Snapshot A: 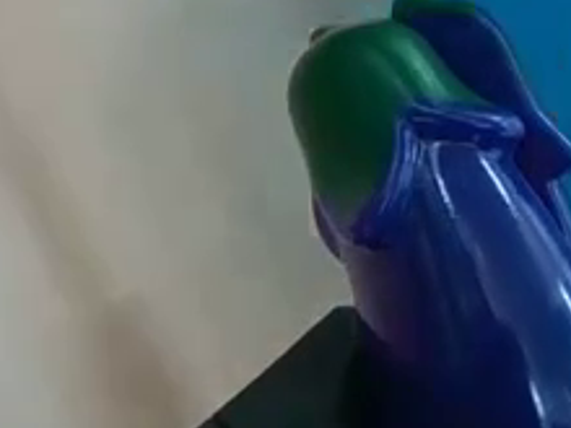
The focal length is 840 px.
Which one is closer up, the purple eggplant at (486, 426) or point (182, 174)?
the purple eggplant at (486, 426)
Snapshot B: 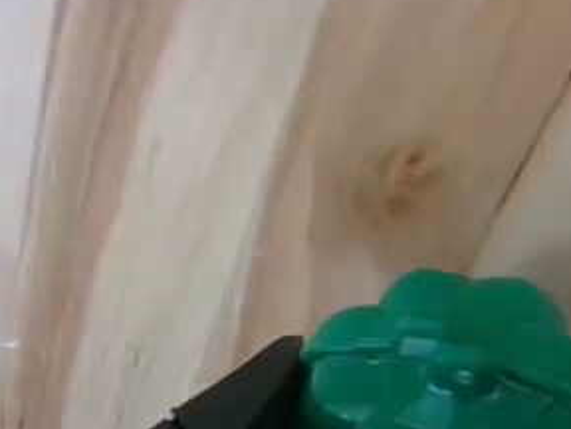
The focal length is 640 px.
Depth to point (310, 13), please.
about 0.118 meters
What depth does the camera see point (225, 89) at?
about 0.129 meters
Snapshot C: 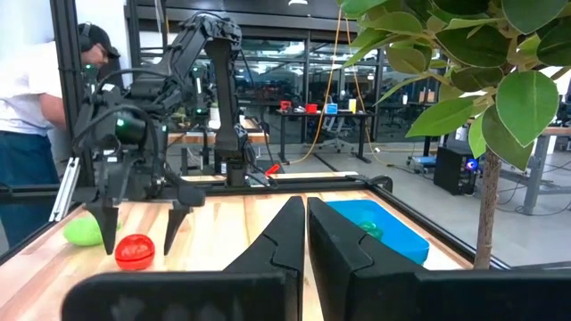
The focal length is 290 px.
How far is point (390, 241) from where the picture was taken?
about 0.483 meters
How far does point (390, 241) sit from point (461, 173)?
about 3.342 meters
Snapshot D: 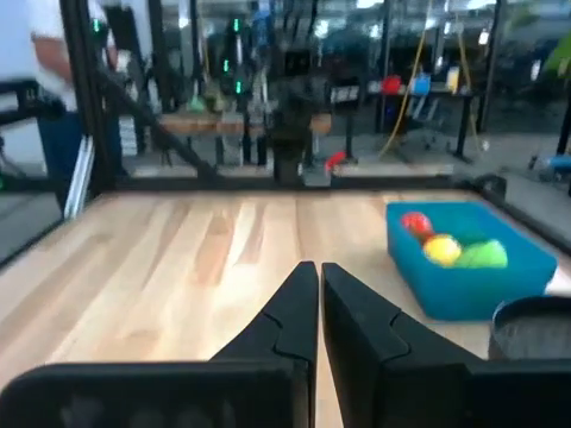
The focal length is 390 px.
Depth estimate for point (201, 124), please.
about 1.711 meters
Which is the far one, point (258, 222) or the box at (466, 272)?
point (258, 222)
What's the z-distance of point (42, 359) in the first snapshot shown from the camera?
about 0.182 meters
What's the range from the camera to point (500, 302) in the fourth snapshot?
about 0.375 meters
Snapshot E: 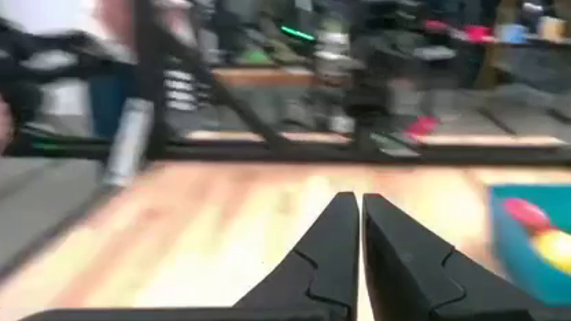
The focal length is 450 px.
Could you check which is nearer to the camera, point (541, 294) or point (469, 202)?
point (541, 294)
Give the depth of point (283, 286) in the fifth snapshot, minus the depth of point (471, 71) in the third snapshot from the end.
-0.064 meters
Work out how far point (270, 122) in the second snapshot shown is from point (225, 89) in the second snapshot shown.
about 0.010 meters
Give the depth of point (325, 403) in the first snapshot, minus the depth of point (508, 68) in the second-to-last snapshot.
-4.311 meters
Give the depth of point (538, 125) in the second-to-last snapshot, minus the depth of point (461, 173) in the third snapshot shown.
1.399 meters
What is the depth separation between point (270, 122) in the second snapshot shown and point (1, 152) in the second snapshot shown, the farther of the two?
about 0.021 meters
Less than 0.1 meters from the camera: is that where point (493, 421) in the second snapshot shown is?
yes
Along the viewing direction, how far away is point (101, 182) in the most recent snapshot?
about 0.688 meters
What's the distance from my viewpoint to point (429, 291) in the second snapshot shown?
about 0.095 meters
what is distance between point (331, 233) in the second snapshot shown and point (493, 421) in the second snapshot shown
about 0.066 meters
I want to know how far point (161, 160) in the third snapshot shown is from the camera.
about 0.431 meters
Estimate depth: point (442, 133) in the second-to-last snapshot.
about 4.715 meters
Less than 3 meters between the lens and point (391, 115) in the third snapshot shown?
no
